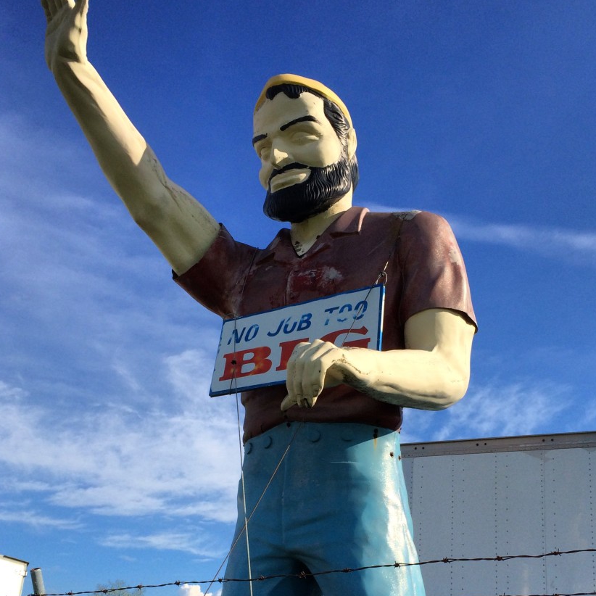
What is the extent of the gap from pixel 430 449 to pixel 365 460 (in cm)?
492

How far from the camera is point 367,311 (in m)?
3.20

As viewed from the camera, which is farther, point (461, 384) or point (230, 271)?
point (230, 271)

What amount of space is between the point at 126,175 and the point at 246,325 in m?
0.81

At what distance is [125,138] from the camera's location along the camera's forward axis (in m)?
3.60

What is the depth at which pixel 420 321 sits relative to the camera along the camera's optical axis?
127 inches

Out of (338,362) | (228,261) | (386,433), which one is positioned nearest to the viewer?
(338,362)

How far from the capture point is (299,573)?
10.3ft

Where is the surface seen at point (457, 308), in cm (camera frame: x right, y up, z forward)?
(61, -4, 324)

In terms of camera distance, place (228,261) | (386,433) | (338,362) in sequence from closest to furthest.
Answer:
(338,362) < (386,433) < (228,261)

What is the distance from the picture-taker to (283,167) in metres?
3.71

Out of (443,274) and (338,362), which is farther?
(443,274)

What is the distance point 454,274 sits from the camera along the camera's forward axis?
334 centimetres

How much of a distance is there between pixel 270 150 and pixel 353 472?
5.17 ft

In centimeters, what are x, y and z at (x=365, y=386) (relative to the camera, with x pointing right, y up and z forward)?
(22, -29, 276)

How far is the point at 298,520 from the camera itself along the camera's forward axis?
3058 mm

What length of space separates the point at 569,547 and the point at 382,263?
448 cm

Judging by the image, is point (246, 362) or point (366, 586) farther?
point (246, 362)

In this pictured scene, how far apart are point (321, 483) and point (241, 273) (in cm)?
110

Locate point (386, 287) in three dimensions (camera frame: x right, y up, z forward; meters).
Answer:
(0.35, 0.04, 3.35)

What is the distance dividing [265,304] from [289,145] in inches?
28.9

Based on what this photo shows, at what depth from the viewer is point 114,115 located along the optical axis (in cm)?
361

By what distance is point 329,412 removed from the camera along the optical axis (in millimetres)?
3156
